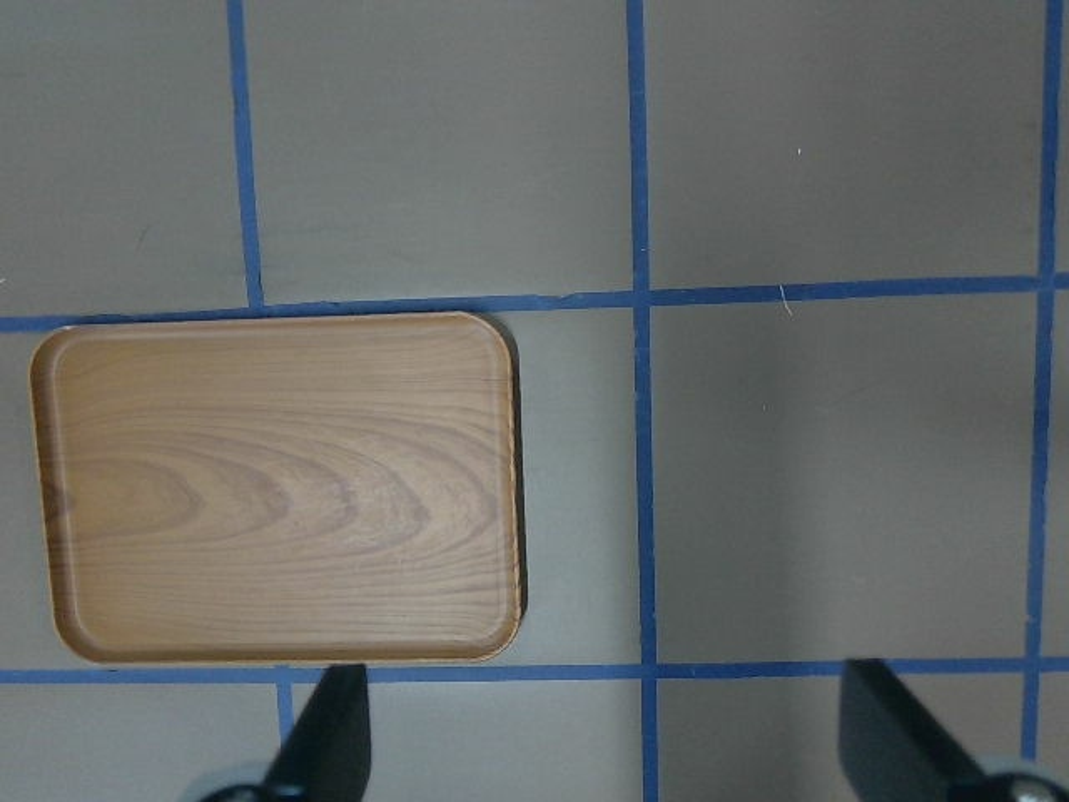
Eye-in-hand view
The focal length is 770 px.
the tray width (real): 12.4 inches
